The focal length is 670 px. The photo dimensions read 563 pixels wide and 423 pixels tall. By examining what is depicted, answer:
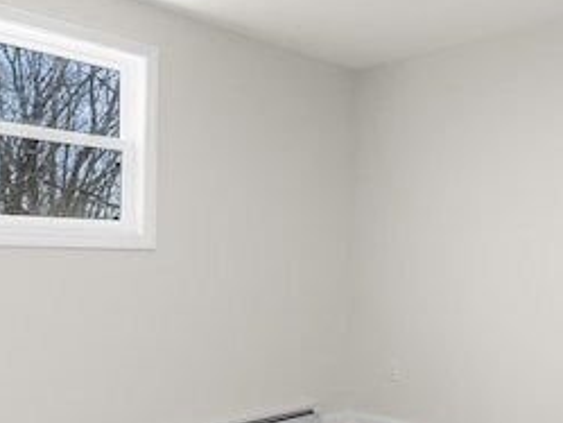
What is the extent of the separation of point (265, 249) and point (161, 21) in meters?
1.38

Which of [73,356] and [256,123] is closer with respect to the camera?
[73,356]

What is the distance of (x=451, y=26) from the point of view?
3713 mm

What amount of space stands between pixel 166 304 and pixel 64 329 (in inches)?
21.9

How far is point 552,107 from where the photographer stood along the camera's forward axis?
3.51m

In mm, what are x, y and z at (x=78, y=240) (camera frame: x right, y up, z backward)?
(-954, -154, -3319)

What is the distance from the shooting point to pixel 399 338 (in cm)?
421

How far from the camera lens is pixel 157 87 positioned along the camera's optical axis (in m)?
3.62

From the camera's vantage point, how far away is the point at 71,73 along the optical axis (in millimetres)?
3456

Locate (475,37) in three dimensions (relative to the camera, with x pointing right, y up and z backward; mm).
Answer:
(1143, 1000, -3875)

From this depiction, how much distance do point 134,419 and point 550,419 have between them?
2192 mm

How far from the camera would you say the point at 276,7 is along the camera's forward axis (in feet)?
11.8

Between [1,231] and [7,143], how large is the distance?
0.41 metres

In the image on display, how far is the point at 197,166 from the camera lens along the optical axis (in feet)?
12.4

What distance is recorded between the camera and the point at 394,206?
431 cm

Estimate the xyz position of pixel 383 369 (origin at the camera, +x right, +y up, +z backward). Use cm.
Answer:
(68, -105, -428)

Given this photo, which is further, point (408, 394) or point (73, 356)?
point (408, 394)

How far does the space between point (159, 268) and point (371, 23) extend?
69.1 inches

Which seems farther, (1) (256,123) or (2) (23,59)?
(1) (256,123)

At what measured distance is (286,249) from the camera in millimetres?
4177

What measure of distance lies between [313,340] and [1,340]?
192cm
